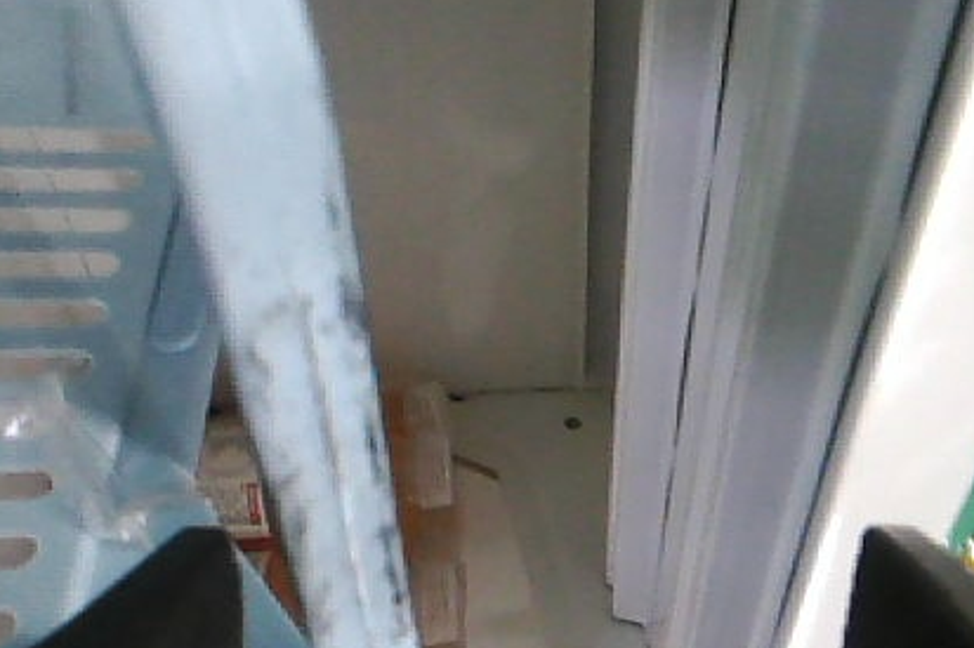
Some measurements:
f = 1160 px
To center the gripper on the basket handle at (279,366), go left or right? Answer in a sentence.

Measured against the claw, the basket handle at (279,366) lies left.

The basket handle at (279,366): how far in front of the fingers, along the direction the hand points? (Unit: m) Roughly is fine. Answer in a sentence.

The basket handle at (279,366) lies ahead of the gripper tips, along the gripper axis, by 0.01 m.

